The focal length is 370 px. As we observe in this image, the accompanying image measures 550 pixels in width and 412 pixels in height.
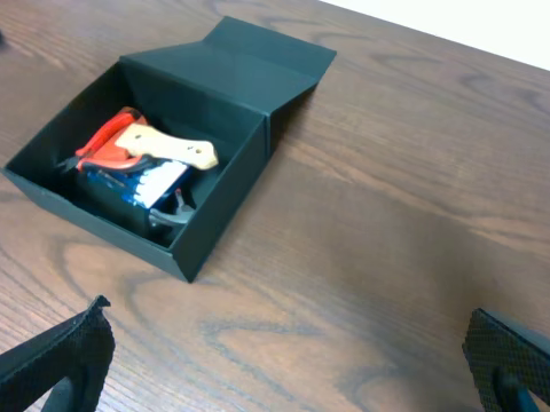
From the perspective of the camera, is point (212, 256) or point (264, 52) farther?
point (264, 52)

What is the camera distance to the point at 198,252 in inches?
14.69

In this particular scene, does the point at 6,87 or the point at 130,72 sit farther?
the point at 6,87

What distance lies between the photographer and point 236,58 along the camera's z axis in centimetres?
54.1

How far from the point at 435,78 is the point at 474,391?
429 mm

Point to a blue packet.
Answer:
(134, 187)

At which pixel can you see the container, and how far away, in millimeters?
(221, 218), 395 millimeters

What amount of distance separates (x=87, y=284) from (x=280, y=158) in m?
0.257

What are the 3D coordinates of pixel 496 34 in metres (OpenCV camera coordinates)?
(0.349, -0.270, 0.569)

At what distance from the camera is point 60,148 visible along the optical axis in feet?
1.350

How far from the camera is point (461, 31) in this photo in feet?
1.928

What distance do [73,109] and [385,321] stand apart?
0.399 m

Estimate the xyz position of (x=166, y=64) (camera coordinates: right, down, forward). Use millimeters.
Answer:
(-132, -173, 455)

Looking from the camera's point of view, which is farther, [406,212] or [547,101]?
[547,101]

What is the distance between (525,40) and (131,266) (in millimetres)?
645

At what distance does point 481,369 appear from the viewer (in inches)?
3.42

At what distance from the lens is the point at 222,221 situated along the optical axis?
40.2 cm

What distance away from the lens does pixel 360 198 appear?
44.2 centimetres

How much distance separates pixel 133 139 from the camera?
41.3 centimetres
